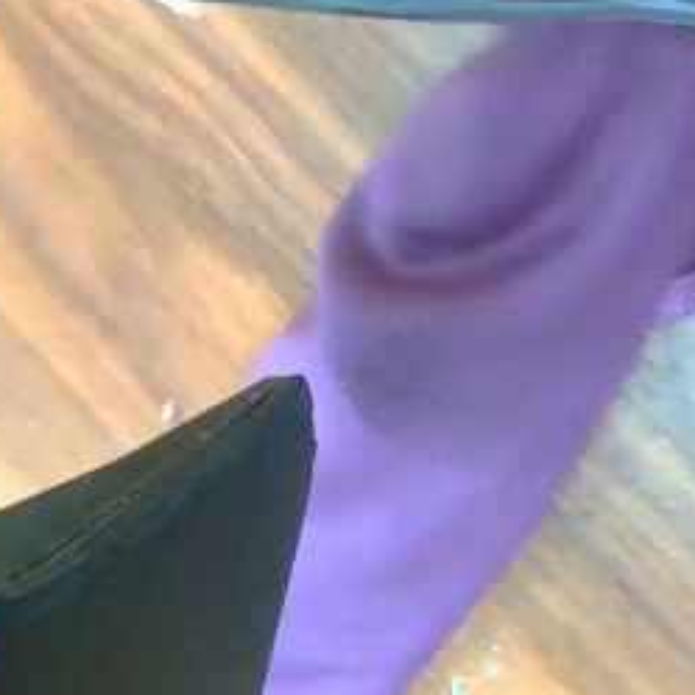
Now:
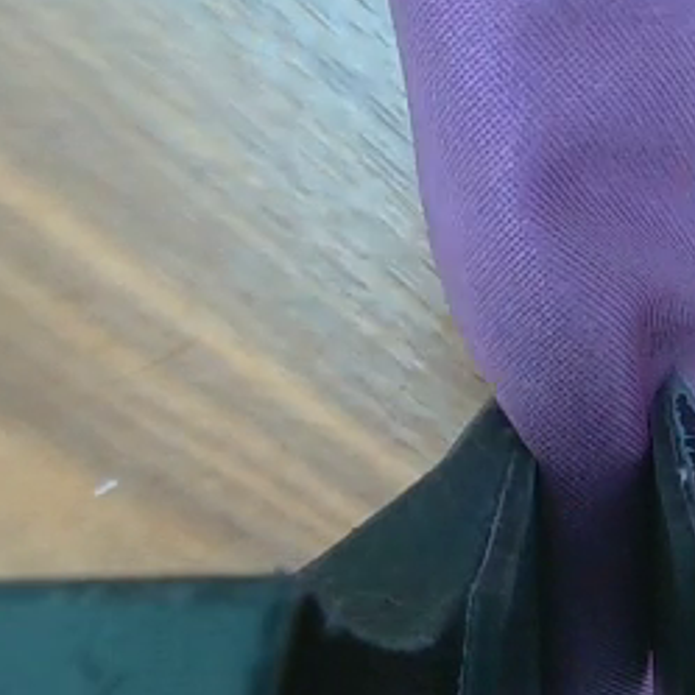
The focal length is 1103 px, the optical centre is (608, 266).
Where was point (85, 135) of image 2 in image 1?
[340, 38]
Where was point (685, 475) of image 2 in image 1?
on the gripper
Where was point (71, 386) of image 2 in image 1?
[304, 246]
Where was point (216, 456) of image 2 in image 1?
hidden
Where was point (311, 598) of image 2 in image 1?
on the gripper
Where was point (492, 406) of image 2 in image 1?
on the gripper
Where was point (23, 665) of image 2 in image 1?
on the gripper
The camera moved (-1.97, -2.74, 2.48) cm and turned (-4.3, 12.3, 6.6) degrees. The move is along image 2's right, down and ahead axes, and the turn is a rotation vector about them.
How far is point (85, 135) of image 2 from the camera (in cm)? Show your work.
Match in image 1: (340, 38)
Lens distortion: small
With the camera's turn undone = (340, 38) rotated by (4.3, -12.3, -6.6) degrees = (30, -23)
Shift in y = -23 - 135 = -158 px
Pixels from centre = -23 - 266 = -289 px
Depth = (focal length * move down - pixels from centre * move ahead) / shift = (1103 * (-2.74) - (-289) * 2.48) / (-158) = (-3022.22 - (-716.72)) / (-158) = -2305.5 / (-158) = 14.6 cm
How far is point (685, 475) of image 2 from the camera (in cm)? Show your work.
Match in image 1: it moves with the camera, so can't triangulate
Depth ≈ 10.4 cm
